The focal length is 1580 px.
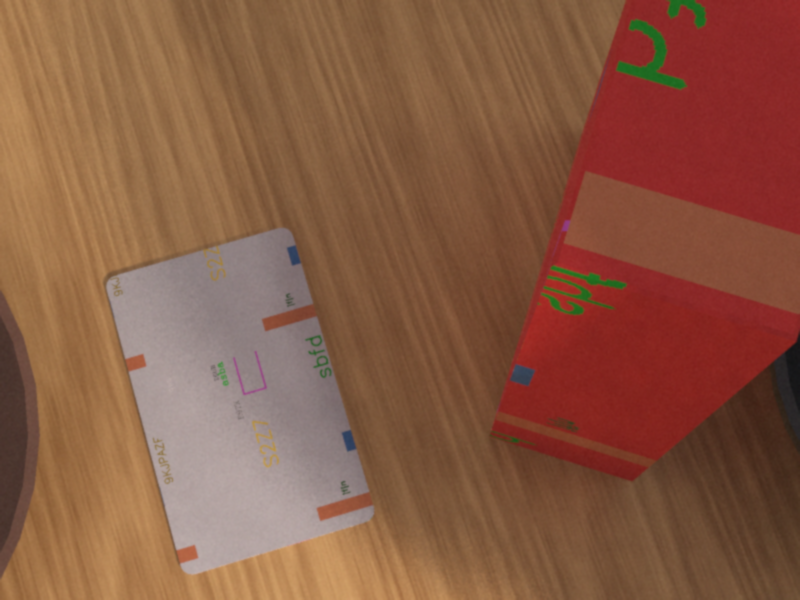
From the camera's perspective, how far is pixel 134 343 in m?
0.44

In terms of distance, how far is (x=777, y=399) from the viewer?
1.290 feet

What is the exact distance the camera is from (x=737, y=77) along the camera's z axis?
25.9 cm

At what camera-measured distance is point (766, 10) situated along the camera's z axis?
10.32 inches

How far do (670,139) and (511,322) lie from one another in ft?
0.61

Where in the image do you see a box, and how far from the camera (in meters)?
(667,238), 0.253 meters

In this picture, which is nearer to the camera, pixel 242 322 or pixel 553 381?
pixel 553 381

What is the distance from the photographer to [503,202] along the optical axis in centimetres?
44.7

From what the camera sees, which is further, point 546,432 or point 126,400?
point 126,400

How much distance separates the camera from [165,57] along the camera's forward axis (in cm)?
45.7

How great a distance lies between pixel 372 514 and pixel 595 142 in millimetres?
192

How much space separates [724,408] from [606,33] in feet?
0.37

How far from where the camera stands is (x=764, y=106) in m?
0.26

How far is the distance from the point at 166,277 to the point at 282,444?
58mm

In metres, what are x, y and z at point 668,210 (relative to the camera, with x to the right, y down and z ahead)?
(0.043, -0.014, 0.254)

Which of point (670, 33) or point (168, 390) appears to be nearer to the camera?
point (670, 33)

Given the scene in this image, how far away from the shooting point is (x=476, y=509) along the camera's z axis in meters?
0.43

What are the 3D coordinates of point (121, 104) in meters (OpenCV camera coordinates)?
(-0.080, -0.056, 0.453)
